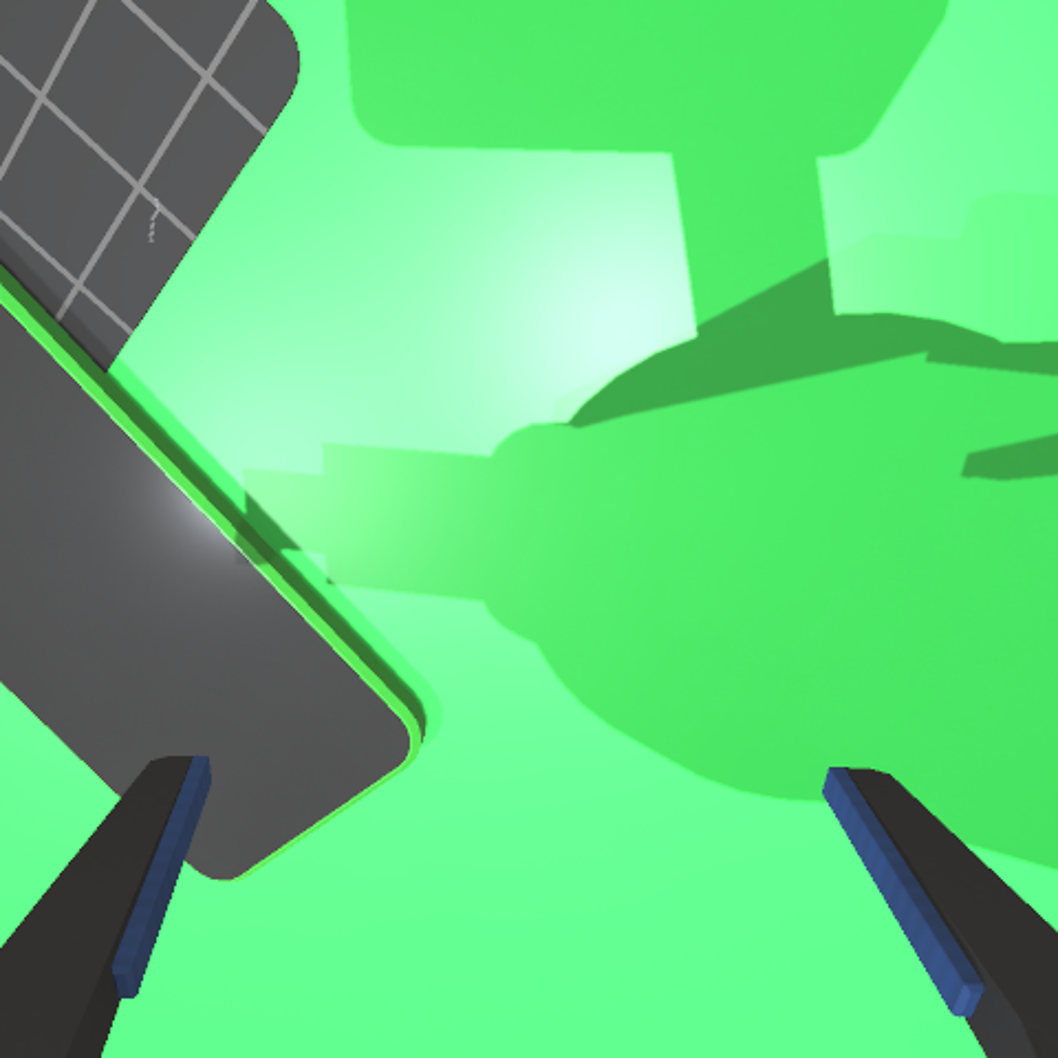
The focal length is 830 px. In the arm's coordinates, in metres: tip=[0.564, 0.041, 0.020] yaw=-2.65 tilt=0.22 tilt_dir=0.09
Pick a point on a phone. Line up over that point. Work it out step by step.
Phone: pixel (69, 536)
Spot straight below the gripper: (556, 545)
Gap right in the image ≈ -0.101 m
Gap up in the image ≈ -0.004 m
Image right, in the arm's axes = (cos(yaw), sin(yaw)) = (cos(-2.65), sin(-2.65)) = (-0.882, -0.472)
Image up, in the arm's axes = (-sin(yaw), cos(yaw)) = (0.472, -0.882)
Move = gap right · image right + gap up · image up = -0.101 · (-0.882, -0.472) + (-0.004) · (0.472, -0.882) = (0.087, 0.051) m
New position = tip + move = (0.564, 0.041) + (0.087, 0.051) = (0.651, 0.092) m
Distance to move = √(0.087² + 0.051²) = 0.101 m
Lined up already (within 0.02 m)? 0.101 ≥ 0.02, so no
